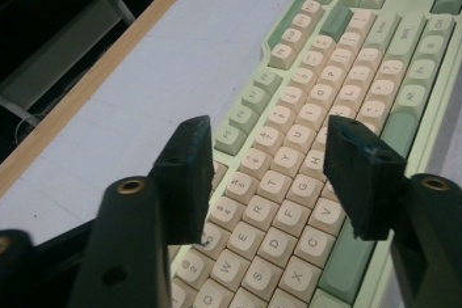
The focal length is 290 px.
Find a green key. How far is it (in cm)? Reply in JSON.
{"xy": [345, 265], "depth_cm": 14.3}
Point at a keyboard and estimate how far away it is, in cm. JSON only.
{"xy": [361, 57], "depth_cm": 20.9}
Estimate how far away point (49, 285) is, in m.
0.063
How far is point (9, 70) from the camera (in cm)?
127.1
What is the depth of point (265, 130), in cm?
19.6
